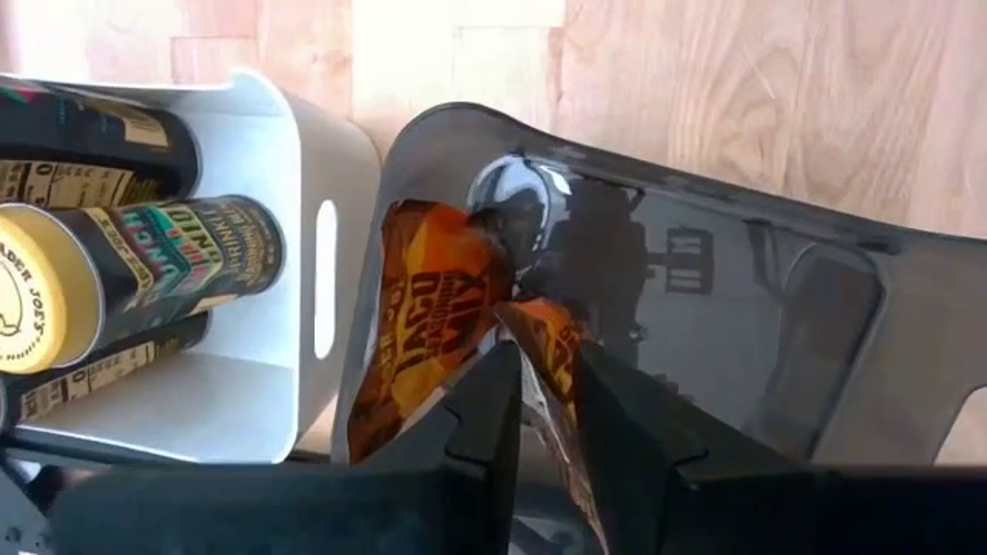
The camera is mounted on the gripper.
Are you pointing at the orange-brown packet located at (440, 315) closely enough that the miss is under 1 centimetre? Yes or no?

No

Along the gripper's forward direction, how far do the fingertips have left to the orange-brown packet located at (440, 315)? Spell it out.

Five centimetres

